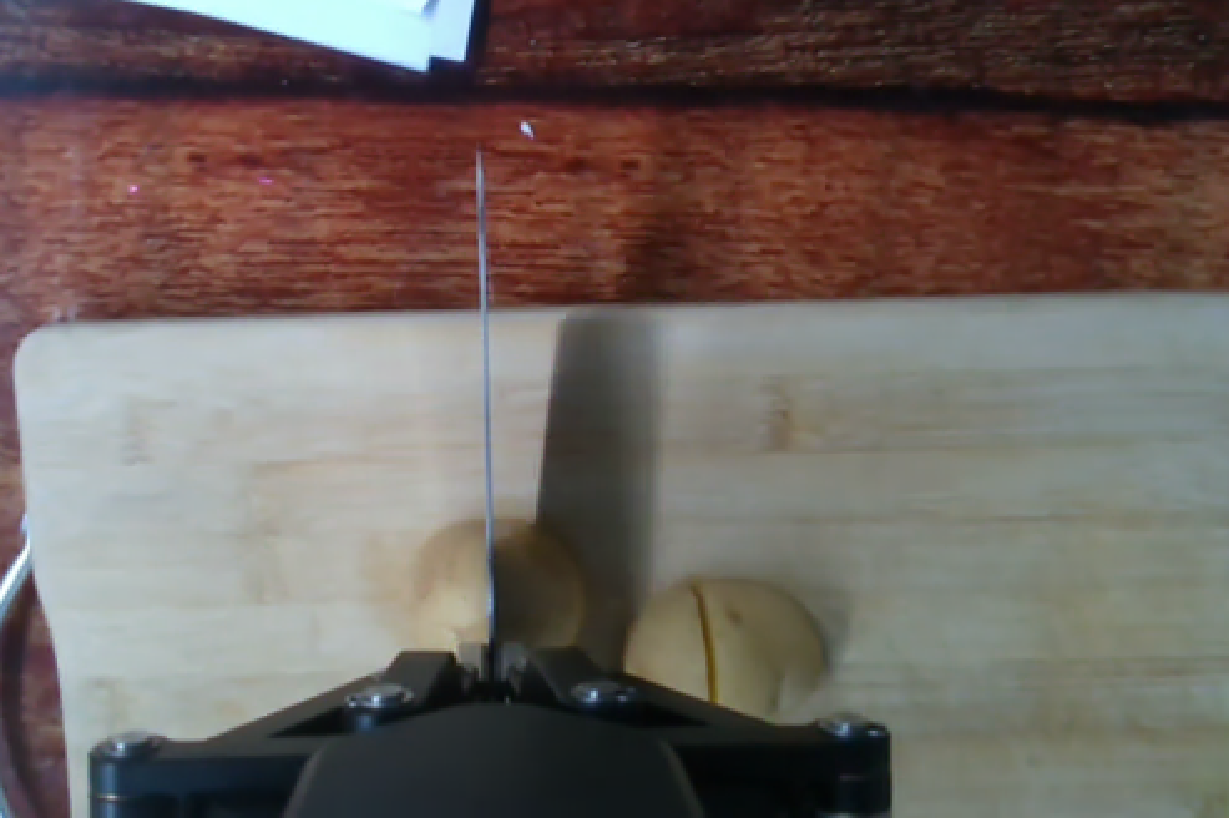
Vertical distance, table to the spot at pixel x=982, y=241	0.000 metres
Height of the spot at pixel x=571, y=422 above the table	0.017 metres
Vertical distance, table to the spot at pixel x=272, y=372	0.017 metres
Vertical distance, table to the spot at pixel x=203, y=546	0.017 metres
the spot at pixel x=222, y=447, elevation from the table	0.017 metres
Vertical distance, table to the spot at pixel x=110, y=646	0.017 metres
